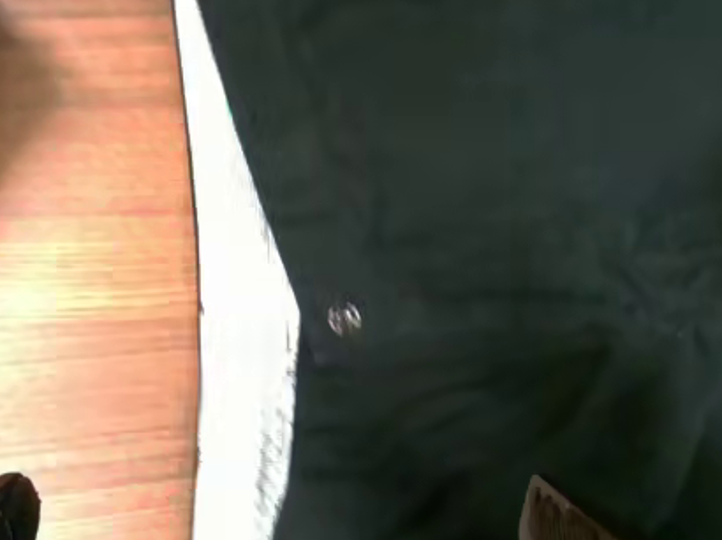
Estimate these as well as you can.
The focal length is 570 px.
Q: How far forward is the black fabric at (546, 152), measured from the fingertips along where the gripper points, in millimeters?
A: 231 mm
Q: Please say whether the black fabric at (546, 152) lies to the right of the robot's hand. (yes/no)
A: Yes
